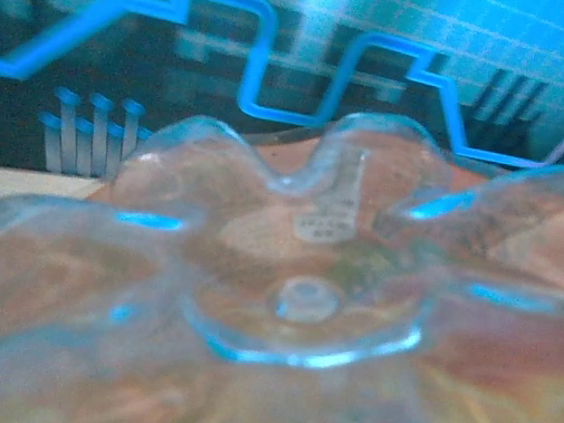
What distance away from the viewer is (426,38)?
0.558 metres

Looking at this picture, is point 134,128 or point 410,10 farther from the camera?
point 134,128

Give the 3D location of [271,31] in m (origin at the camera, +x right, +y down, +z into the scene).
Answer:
(-0.011, -0.211, 0.518)

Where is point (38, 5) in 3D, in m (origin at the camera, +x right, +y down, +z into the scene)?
(-0.245, -0.208, 0.456)

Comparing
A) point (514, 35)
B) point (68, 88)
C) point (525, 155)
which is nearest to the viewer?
point (68, 88)

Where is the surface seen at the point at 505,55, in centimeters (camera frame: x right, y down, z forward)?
(31.2, -21.9, 59.7)

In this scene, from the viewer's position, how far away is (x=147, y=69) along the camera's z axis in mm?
526

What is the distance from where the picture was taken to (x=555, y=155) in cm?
77.5

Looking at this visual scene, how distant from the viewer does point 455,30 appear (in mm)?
557

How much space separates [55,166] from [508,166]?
74.0 cm

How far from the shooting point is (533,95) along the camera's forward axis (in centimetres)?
66.0

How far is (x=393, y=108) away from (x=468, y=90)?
4.52 inches

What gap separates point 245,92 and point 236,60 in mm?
45

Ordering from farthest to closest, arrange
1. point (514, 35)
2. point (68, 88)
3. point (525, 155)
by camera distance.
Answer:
point (525, 155), point (514, 35), point (68, 88)

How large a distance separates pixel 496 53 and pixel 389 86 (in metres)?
0.155

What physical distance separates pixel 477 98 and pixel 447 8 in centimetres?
16.6

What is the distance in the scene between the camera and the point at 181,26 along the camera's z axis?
0.496 metres

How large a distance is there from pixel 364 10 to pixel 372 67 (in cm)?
7.9

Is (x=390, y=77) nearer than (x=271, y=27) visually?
No

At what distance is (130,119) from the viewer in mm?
570

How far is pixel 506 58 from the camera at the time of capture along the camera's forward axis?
60.2 cm

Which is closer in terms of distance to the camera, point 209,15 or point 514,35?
point 209,15

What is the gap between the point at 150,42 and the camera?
504mm
